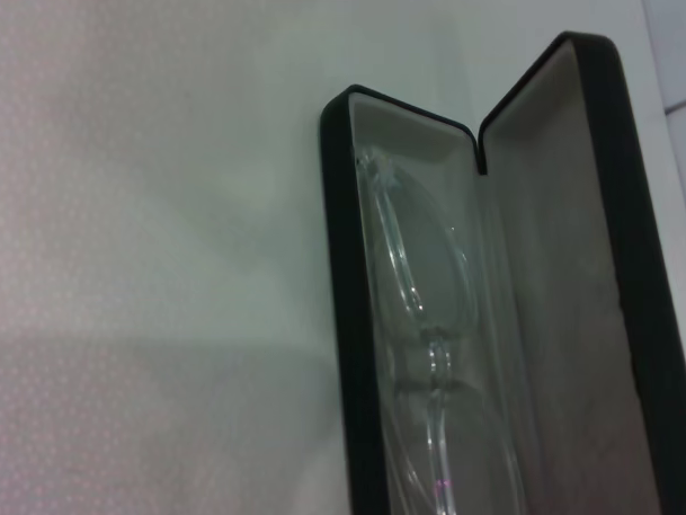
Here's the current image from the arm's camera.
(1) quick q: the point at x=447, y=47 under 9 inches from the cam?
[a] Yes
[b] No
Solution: [b] No
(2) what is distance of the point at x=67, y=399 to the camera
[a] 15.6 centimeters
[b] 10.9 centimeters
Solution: [a] 15.6 centimeters
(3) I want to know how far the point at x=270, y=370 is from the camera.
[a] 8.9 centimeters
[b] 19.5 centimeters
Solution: [b] 19.5 centimeters
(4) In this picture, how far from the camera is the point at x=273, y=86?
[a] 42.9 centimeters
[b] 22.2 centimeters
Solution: [b] 22.2 centimeters
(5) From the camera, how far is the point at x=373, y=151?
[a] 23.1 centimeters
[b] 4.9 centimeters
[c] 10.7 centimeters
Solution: [a] 23.1 centimeters
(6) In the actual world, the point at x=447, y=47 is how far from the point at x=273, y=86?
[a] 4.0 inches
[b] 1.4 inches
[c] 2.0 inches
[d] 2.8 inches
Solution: [a] 4.0 inches
